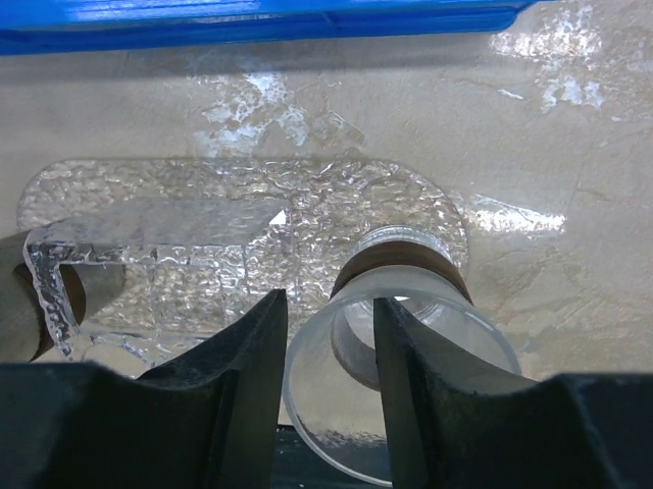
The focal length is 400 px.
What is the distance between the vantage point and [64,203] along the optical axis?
0.259m

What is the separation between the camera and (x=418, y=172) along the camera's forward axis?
223 mm

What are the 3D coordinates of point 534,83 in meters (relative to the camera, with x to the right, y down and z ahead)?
(0.100, -0.085, 0.200)

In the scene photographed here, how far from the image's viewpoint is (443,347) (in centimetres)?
9.0

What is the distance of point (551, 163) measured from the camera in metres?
0.212

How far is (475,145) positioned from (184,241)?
6.11 inches

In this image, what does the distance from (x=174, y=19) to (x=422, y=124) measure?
128 mm

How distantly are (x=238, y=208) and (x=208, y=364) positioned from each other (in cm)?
15.5

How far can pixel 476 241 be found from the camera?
231 mm

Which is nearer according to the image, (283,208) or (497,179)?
(497,179)

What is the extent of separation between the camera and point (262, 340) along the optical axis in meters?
0.096

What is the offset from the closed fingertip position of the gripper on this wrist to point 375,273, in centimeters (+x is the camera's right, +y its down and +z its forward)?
(1.8, -0.8, 1.7)

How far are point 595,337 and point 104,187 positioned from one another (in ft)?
1.040

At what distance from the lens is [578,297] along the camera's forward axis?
234 mm

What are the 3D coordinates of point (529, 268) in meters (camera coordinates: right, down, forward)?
(0.113, 0.010, 0.232)

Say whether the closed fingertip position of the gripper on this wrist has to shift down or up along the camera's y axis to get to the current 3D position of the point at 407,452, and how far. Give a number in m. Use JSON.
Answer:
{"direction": "down", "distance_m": 0.024}

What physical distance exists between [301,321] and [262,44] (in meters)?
0.165

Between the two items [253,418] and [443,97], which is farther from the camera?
[443,97]

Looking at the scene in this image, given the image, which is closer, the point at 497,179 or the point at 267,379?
the point at 267,379

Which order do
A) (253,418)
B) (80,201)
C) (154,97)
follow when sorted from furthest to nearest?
1. (80,201)
2. (154,97)
3. (253,418)

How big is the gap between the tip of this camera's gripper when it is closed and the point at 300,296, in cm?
11.0

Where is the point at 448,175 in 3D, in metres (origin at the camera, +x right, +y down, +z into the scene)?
(0.063, -0.041, 0.221)

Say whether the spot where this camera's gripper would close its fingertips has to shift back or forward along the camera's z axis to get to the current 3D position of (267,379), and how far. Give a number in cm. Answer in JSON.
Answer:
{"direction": "back", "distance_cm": 4.9}

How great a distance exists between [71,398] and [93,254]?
0.512 ft

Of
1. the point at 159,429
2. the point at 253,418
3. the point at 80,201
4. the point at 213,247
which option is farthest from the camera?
the point at 80,201

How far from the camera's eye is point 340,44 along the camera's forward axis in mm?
206

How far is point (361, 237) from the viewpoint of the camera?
239 millimetres
